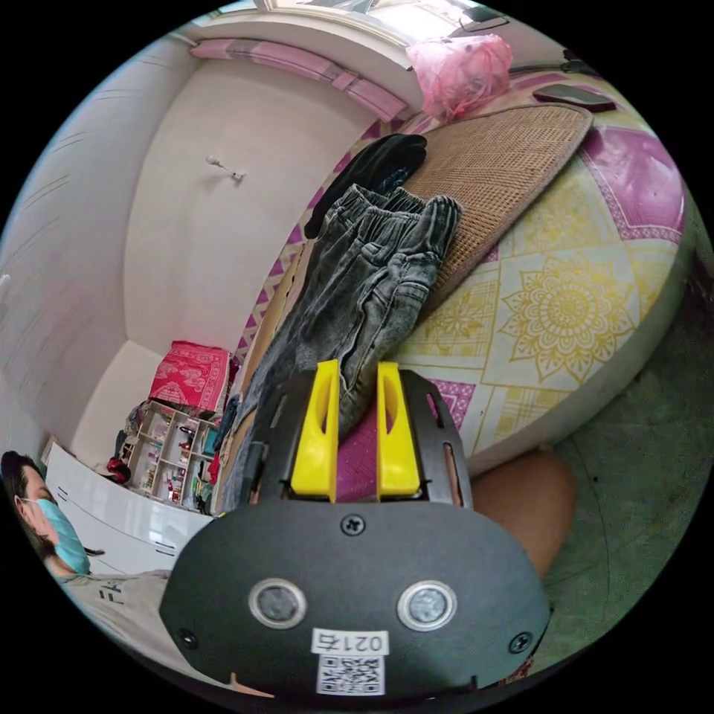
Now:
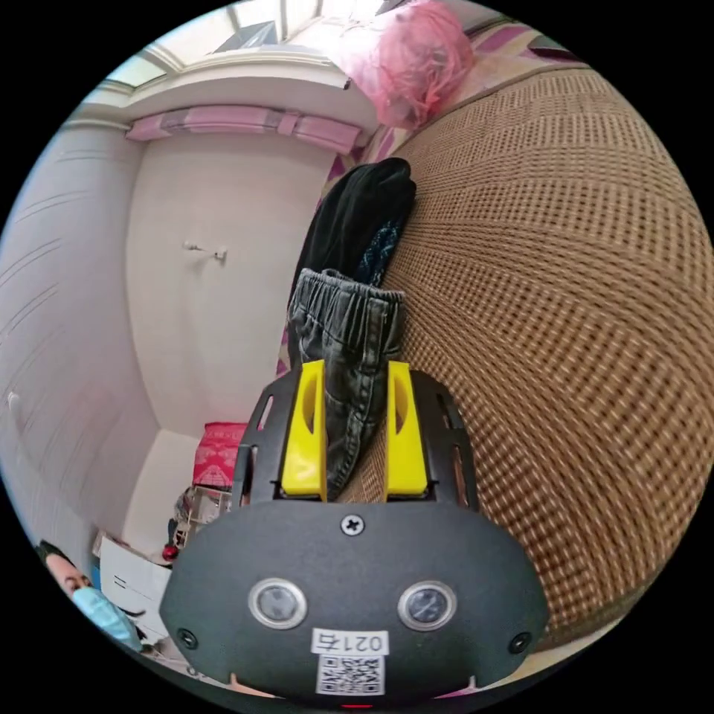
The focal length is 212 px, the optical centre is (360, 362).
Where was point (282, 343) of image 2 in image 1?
[270, 274]
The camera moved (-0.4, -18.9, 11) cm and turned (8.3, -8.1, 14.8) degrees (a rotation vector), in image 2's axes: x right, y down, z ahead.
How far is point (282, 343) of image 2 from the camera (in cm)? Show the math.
In image 1: (270, 274)
Lens distortion: too large to triangulate
Depth ≈ 214.5 cm
